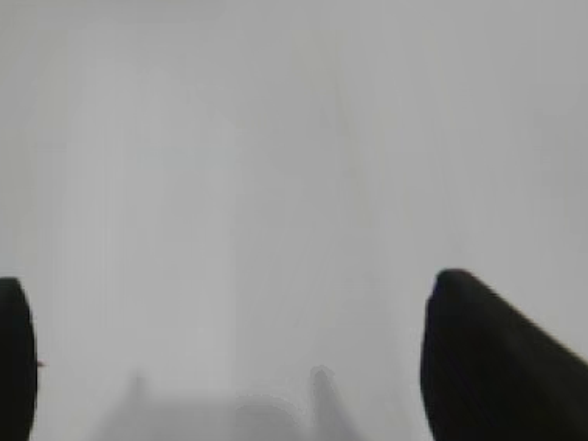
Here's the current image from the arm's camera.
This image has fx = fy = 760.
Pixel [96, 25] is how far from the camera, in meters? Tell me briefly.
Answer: Measured from the camera, pixel [96, 25] is 0.386 meters away.
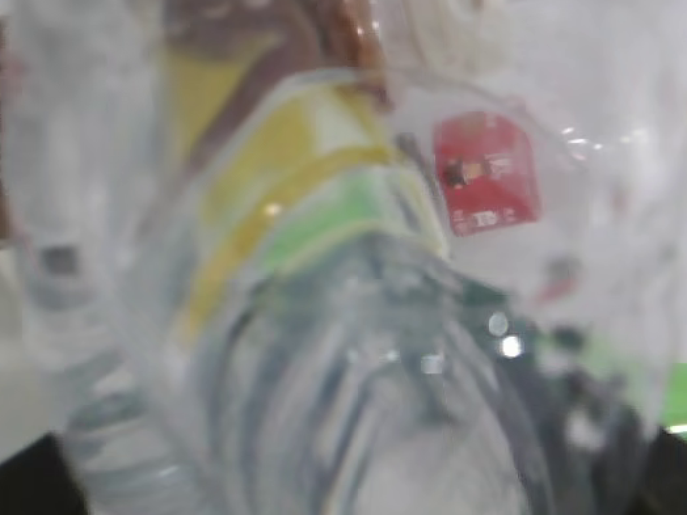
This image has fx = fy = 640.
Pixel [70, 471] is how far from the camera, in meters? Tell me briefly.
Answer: Measured from the camera, pixel [70, 471] is 0.075 meters away.
